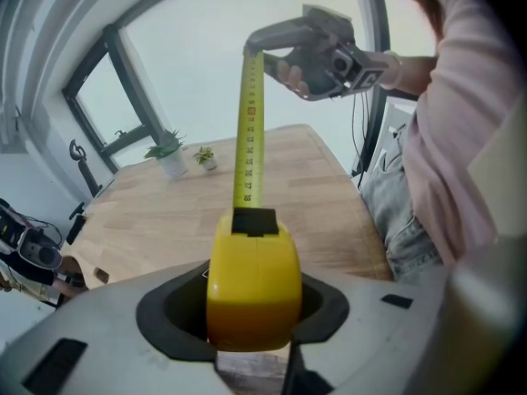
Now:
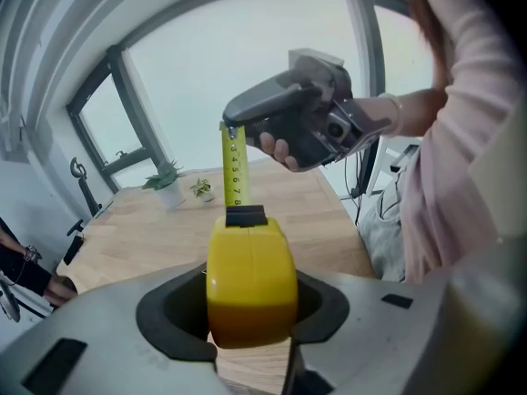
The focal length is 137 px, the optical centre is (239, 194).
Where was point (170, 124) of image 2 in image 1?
[170, 100]
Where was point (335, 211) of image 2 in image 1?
[338, 176]
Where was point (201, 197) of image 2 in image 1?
[204, 164]
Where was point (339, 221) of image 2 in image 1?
[342, 184]
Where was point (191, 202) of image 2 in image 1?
[194, 171]
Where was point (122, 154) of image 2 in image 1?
[121, 133]
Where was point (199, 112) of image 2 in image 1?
[200, 86]
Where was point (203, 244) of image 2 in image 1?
[206, 207]
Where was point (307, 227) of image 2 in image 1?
[309, 190]
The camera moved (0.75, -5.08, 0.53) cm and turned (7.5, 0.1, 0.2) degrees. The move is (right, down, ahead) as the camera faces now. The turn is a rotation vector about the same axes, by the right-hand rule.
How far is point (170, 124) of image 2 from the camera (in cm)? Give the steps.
Match in image 1: (170, 100)
Lens distortion: too large to triangulate
Depth by eye ≈ 92.8 cm
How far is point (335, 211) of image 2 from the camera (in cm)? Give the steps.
Match in image 1: (338, 176)
Lens distortion: too large to triangulate
Depth by eye ≈ 31.5 cm
